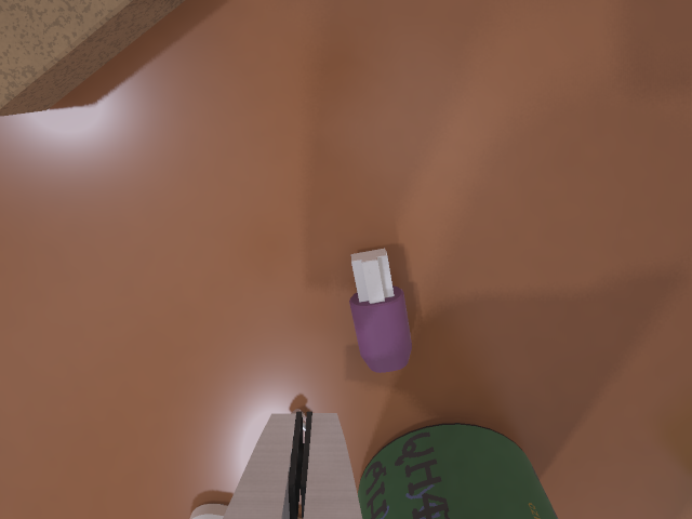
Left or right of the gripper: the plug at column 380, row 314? Right.
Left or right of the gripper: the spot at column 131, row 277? Left.
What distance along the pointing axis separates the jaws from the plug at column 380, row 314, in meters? Around 0.021 meters.
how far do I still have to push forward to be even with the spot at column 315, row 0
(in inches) Around 1.4 inches.
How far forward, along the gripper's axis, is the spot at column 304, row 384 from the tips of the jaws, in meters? Around 0.035 meters.
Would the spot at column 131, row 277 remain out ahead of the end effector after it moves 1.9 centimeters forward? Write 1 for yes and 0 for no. 1
